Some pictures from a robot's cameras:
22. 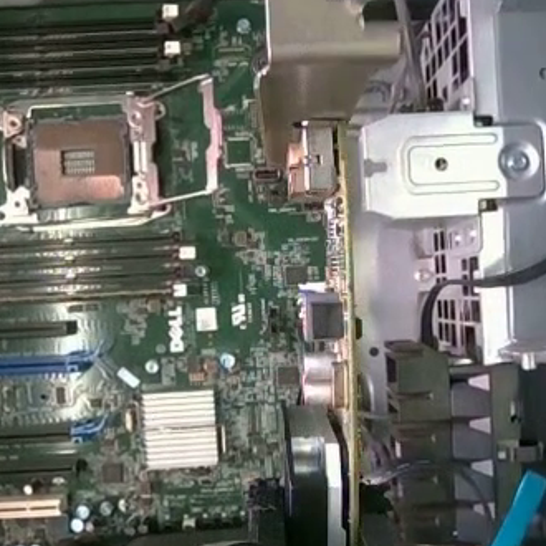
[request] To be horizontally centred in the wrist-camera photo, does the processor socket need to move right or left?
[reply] Right.
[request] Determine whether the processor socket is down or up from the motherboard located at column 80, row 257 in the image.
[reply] Up.
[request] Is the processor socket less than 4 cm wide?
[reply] No.
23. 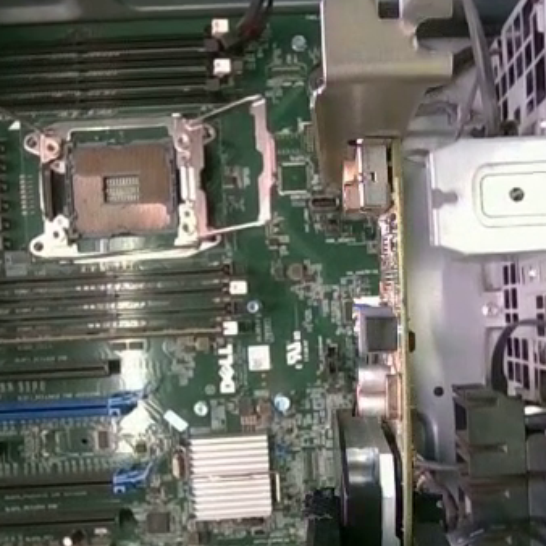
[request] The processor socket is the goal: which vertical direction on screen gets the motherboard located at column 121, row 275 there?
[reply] Up.
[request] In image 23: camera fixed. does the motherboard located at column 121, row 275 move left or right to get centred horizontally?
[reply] Right.
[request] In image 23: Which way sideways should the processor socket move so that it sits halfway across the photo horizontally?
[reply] Right.
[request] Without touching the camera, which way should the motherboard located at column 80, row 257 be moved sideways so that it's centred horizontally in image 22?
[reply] Right.
